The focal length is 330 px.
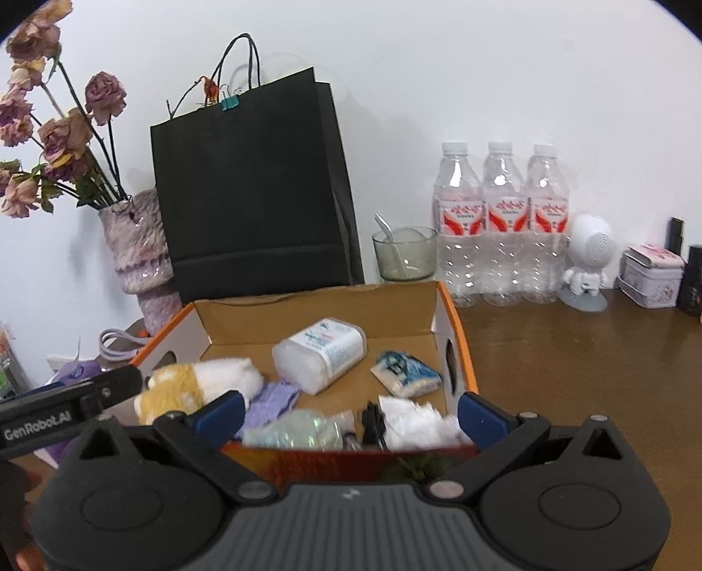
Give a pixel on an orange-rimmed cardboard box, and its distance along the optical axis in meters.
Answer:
(316, 312), 0.394 meters

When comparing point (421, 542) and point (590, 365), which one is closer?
point (421, 542)

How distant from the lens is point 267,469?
19.3cm

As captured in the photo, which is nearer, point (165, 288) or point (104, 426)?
point (104, 426)

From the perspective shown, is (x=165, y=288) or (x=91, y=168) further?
(x=165, y=288)

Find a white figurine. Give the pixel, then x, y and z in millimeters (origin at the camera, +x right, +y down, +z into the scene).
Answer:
[586,264], at (328, -73, 369)

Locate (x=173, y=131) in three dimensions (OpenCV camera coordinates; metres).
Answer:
(-0.234, -0.241, 0.327)

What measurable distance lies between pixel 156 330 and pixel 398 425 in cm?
43.8

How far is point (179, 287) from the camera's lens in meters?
0.419

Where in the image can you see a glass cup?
(404,253)

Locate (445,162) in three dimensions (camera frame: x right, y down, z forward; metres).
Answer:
(0.119, -0.197, 0.374)

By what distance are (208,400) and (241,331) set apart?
0.149 m

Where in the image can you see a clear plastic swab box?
(323, 354)

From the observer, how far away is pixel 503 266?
409 mm

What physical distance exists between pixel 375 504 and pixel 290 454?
146 mm

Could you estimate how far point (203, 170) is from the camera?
348 millimetres

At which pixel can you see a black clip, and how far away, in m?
(373, 424), 0.254 m

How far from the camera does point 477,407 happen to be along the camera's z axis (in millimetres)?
113

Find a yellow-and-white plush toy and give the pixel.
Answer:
(206,378)

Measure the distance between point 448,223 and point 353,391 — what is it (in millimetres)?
235

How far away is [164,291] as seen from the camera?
455 mm

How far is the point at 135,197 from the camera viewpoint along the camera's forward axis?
0.372m

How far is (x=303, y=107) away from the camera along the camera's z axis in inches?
11.31
